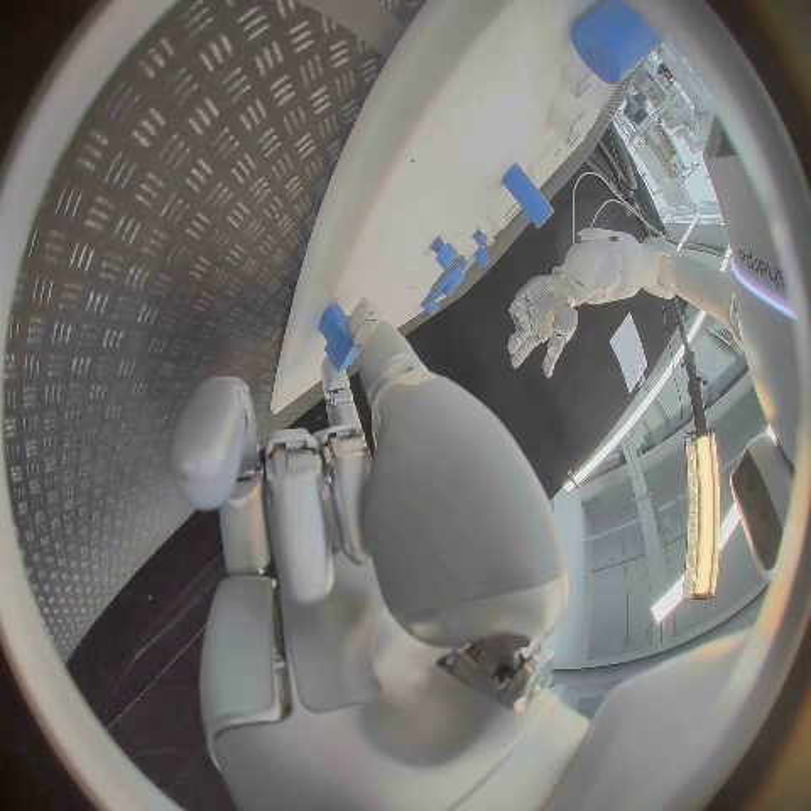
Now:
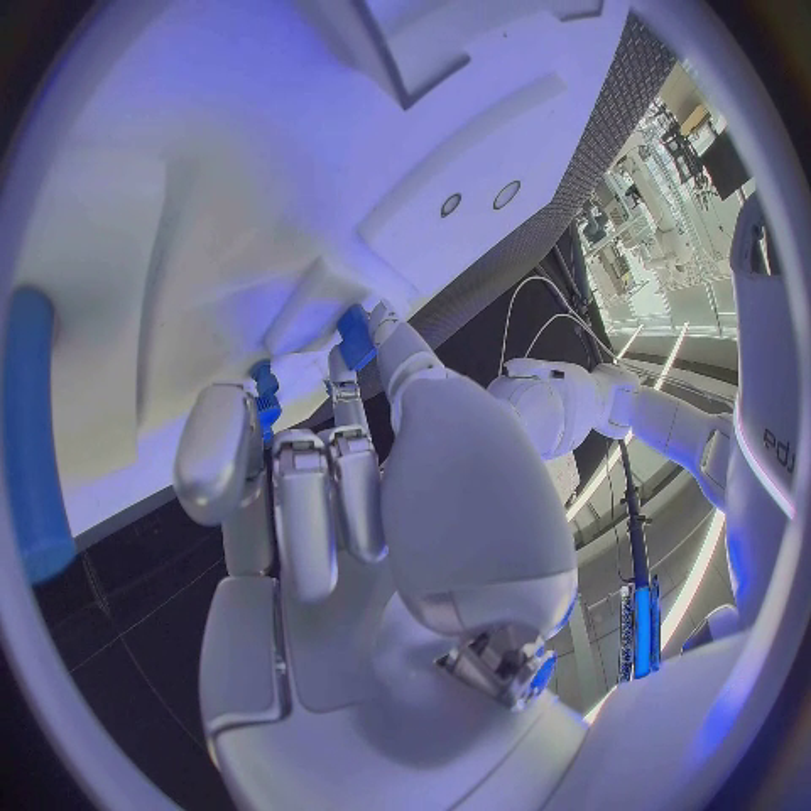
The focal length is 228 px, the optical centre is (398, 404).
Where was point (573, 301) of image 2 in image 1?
[621, 187]
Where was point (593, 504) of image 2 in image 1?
[662, 403]
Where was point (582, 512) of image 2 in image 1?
[650, 412]
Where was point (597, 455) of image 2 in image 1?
[661, 339]
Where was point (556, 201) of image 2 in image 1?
[596, 123]
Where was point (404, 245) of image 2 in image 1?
[537, 170]
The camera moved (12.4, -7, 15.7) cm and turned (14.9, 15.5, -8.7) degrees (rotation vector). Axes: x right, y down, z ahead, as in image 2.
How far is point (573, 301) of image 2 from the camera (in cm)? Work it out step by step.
In image 1: (621, 187)
Lens distortion: too large to triangulate
Depth ≈ 56.3 cm
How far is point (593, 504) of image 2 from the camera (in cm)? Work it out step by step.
In image 1: (662, 403)
Lens distortion: too large to triangulate
Depth ≈ 238.3 cm
